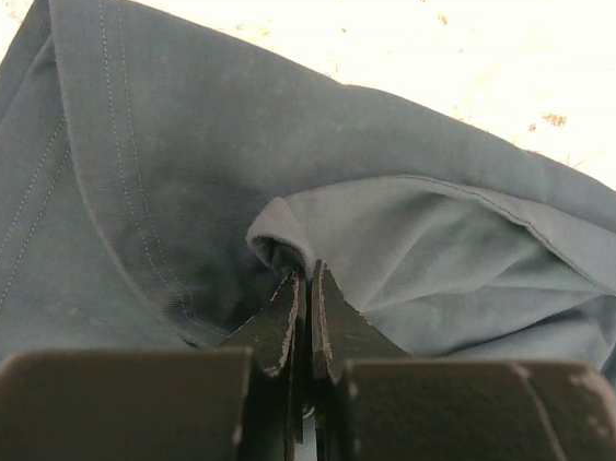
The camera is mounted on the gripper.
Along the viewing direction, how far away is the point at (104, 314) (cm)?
around 16.0 cm
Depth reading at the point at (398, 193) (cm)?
around 19.7 cm
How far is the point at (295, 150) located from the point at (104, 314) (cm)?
around 10.0 cm
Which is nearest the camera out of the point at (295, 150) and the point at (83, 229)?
the point at (83, 229)
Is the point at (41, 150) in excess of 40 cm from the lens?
no
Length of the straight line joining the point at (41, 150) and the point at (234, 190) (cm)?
around 7.0 cm
